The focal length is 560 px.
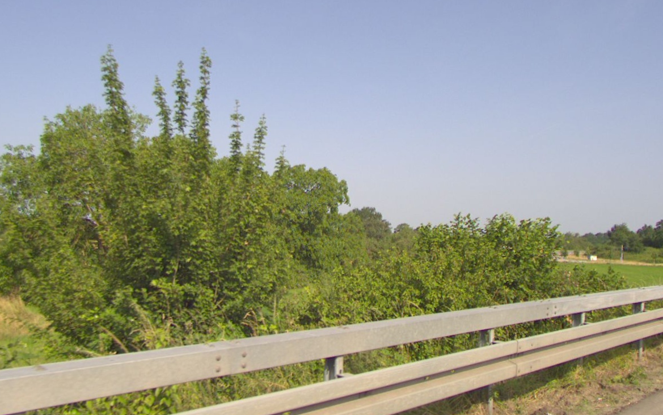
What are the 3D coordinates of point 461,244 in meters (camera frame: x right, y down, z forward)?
(2.82, 0.78, 12.58)

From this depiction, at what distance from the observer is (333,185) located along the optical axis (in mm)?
64256

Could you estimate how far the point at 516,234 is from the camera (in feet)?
43.9

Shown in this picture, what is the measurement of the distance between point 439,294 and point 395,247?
1.78m

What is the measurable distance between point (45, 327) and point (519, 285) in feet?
29.6

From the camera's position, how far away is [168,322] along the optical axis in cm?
658

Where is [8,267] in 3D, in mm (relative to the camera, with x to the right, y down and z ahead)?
(-19718, 3502, 32727)

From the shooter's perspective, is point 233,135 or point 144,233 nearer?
point 233,135

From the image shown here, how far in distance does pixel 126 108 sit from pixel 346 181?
198 feet

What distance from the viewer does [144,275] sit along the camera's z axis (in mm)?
6806

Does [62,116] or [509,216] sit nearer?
[509,216]

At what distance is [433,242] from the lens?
42.3ft

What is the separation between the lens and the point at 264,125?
7.53 metres

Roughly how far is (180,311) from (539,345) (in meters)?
9.04

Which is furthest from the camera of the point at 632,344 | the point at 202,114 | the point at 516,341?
the point at 516,341

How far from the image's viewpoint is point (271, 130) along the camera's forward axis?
751 centimetres

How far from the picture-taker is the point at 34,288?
6576 mm

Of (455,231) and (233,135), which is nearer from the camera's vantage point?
(233,135)

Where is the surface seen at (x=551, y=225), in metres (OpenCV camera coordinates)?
(4.86, 0.41, 13.00)

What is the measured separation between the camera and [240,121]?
6474 millimetres

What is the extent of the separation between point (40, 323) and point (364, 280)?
17.5 feet

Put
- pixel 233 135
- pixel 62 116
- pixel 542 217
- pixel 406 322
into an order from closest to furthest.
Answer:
pixel 233 135
pixel 406 322
pixel 542 217
pixel 62 116

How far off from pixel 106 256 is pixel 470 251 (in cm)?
666
